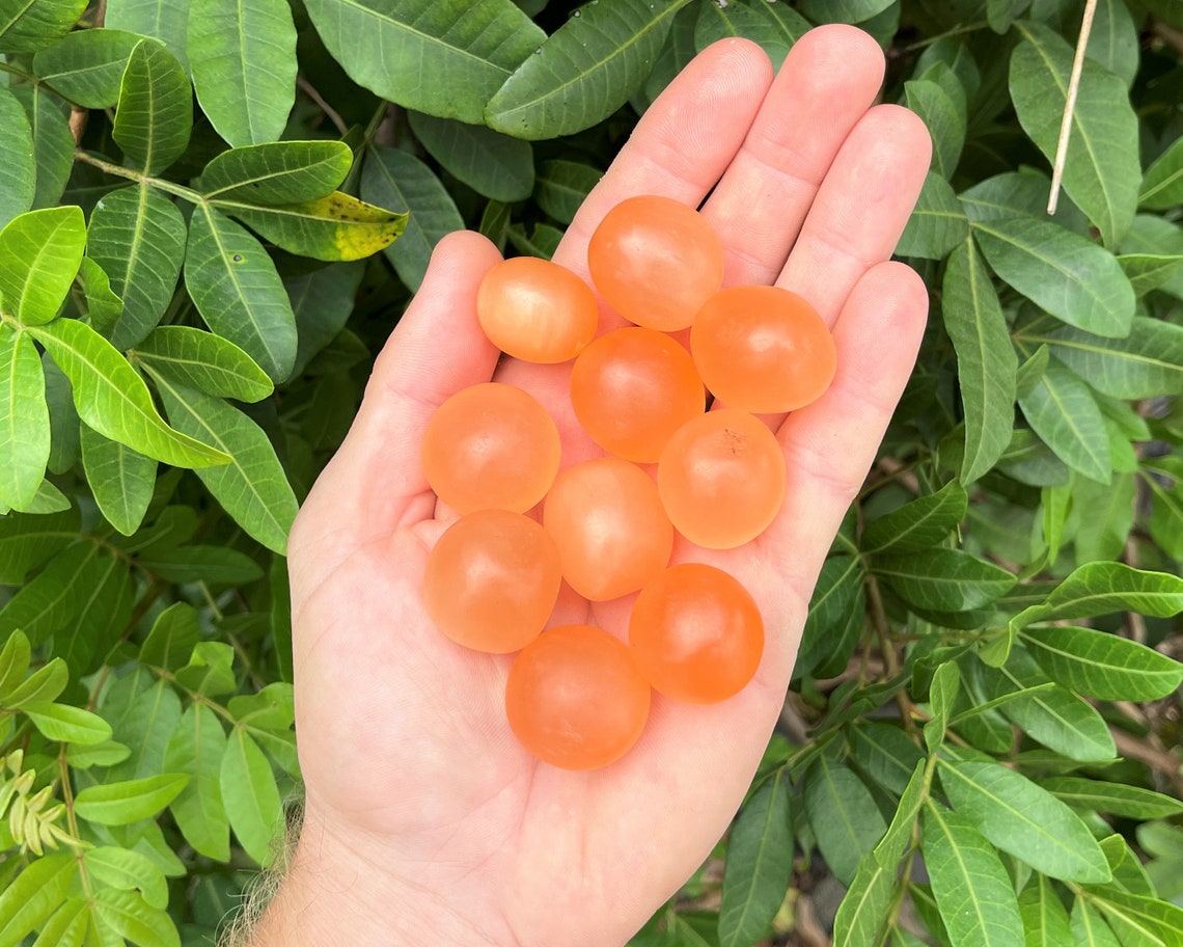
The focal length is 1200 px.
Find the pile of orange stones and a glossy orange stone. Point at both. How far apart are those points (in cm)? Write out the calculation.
Pile of orange stones: pixel (622, 484), depth ≈ 24.8 cm
Glossy orange stone: pixel (576, 698), depth ≈ 22.2 cm
Difference in the image plane ≈ 4.0 cm
Depth difference = 24.8 − 22.2 = 2.6 cm
Straight-line distance = √(difference in the image plane² + depth difference²) = √(4.0² + 2.6²) = 4.8 cm
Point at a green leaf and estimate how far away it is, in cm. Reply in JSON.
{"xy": [979, 358], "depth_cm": 23.1}
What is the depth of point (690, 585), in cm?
23.2
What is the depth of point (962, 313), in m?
0.235
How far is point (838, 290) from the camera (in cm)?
25.9
